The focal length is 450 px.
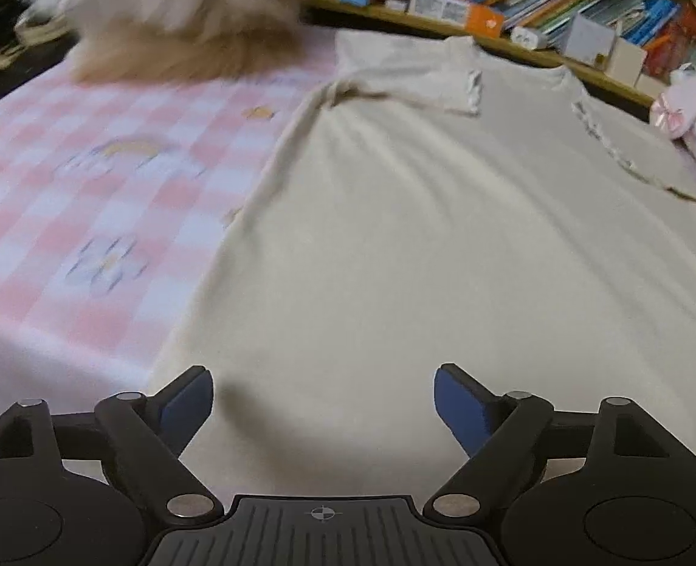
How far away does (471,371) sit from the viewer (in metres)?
0.193

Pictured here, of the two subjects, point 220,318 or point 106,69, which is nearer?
point 220,318

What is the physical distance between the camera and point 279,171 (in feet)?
0.896

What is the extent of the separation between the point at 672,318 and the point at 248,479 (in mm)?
272

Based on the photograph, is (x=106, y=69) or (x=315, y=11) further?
(x=315, y=11)

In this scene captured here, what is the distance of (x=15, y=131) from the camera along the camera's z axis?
0.893 feet

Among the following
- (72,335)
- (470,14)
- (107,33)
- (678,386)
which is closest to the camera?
(72,335)

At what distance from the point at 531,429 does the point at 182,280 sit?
16.9cm

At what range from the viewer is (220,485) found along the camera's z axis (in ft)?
0.467

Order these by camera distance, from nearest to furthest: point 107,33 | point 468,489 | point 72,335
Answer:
1. point 468,489
2. point 72,335
3. point 107,33

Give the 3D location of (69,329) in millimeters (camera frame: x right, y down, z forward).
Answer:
(-120, 22, 171)

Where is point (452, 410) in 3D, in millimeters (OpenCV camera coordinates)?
(30, 36, 123)

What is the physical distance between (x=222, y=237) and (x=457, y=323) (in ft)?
0.411

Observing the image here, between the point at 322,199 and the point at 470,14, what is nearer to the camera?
the point at 322,199

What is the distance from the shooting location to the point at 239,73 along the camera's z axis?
38.9cm

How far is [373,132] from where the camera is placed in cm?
33.3

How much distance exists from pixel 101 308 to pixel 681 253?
414mm

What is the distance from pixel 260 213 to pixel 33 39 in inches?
16.02

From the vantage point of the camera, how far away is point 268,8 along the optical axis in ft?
1.271

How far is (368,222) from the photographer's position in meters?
0.255

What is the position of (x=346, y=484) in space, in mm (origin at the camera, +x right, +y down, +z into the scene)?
(0, 71, 150)

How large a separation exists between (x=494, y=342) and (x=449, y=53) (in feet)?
1.557

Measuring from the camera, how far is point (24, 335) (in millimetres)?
164
